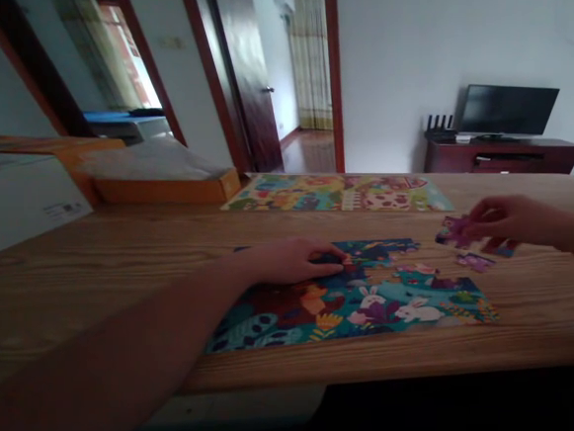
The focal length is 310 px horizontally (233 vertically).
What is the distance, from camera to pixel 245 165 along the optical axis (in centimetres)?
311.4

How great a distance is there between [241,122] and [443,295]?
2.90 m

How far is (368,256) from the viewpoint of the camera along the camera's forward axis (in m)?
0.43

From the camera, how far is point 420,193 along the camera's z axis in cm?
70.2

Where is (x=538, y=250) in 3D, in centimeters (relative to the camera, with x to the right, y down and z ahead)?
(38.6, 6.5, 40.2)

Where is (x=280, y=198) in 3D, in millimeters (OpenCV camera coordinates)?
(-11, -46, 720)

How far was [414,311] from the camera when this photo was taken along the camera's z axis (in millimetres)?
305

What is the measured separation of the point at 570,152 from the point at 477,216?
2.91 metres

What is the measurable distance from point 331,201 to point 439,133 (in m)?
2.31

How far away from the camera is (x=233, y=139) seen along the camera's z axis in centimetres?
291.2

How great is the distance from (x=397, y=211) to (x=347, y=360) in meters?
0.42

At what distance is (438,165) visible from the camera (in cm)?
236.6

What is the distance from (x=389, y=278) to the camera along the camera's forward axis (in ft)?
1.23

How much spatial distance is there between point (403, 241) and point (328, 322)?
228 mm

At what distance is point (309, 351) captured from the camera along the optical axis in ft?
0.92

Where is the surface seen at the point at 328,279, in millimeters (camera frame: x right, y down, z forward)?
(49, 106, 391)

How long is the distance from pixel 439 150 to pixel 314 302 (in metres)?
2.49

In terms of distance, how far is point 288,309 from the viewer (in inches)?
13.45
